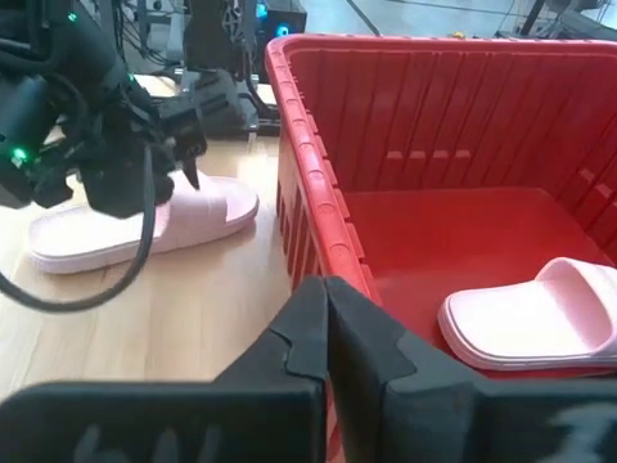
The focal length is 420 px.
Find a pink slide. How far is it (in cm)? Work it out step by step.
Pixel: (586, 317)
Edge pixels: (554, 259), (560, 367)
Apparent size = √((560 - 554)² + (367 - 259)²) = 108 px
Real size ≈ 11.1 cm
Distance from the camera = focal length · real size / apparent size = 420 · 11.1 / 108 = 43.2 cm
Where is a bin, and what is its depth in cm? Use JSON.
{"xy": [486, 156], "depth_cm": 56.9}
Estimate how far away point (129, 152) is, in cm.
28.9
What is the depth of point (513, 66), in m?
0.487
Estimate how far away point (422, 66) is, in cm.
47.2
